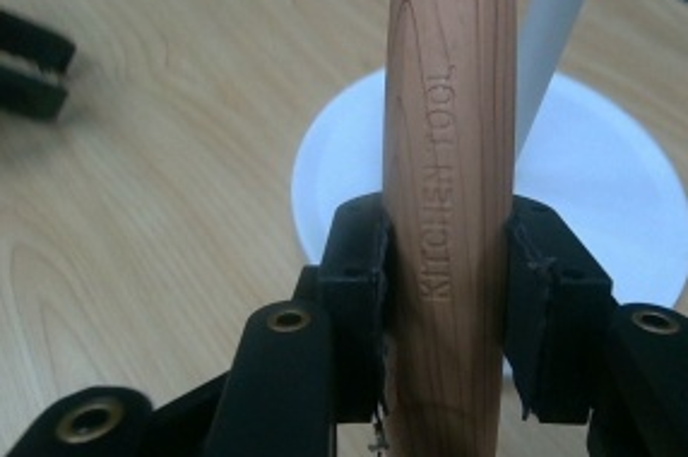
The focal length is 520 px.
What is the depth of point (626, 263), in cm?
25.2
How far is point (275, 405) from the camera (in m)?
0.06
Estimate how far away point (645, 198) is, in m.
0.28
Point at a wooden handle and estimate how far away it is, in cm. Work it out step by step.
Location: (448, 150)
Endpoints: (386, 204), (511, 204)
Size in pixels = 511 - 386 = 125 px
True size ≈ 2.2 cm
Depth = focal length * true size / size in pixels = 520 * 2.2 / 125 = 9.2 cm
